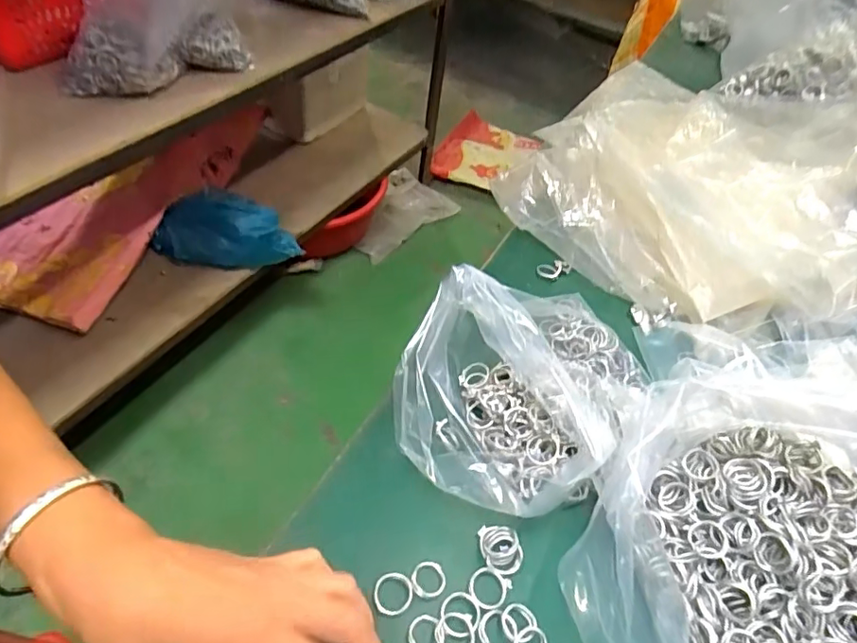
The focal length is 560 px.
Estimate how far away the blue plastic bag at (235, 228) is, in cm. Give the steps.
Opposite edges: (154, 233), (303, 252)
Real span ≈ 30.6 cm
Span in the image = sqrt((303 - 154)^2 + (252 - 233)^2) = 150 px
Distance = focal length * real span / span in the image = 560 * 30.6 / 150 = 114.2 cm
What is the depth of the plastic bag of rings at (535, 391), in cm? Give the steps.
Opposite edges: (575, 294), (475, 505)
Real span ≈ 15.9 cm
Span in the image = sqrt((575 - 475)^2 + (505 - 294)^2) = 233 px
Distance = focal length * real span / span in the image = 560 * 15.9 / 233 = 38.2 cm
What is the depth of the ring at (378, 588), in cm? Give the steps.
Opposite edges: (393, 572), (393, 616)
Real span ≈ 2.5 cm
Span in the image = 616 - 572 = 44 px
Distance = focal length * real span / span in the image = 560 * 2.5 / 44 = 31.8 cm
